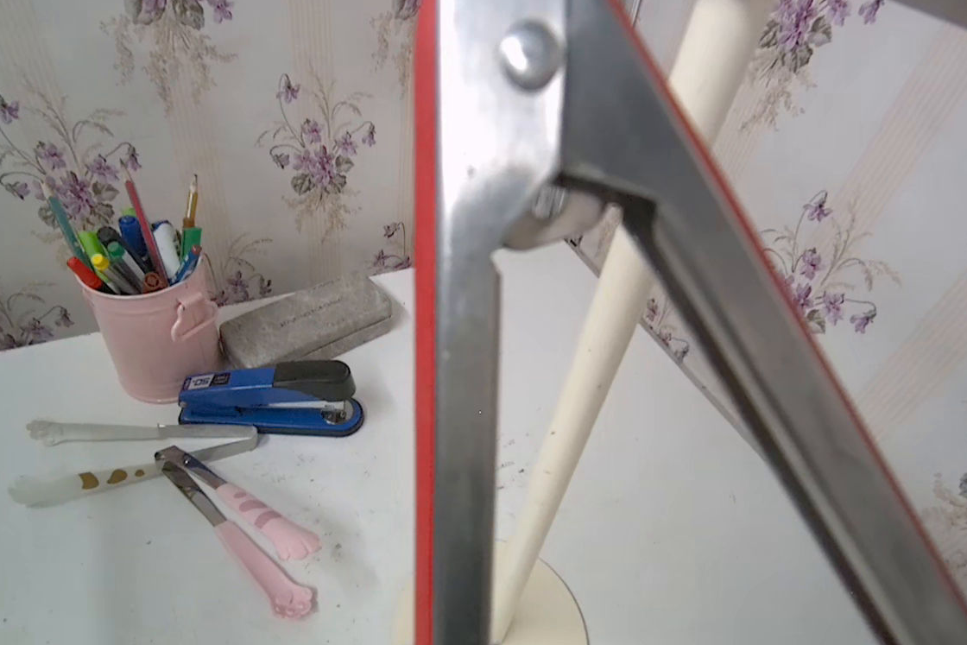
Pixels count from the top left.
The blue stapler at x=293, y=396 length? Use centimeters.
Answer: 14.7 cm
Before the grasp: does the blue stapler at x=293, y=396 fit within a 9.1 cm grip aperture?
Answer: yes
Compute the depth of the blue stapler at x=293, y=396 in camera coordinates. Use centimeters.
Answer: 49.7 cm
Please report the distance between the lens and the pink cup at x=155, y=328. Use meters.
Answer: 0.468 m
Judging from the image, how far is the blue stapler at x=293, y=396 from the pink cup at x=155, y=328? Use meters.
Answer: 0.120 m
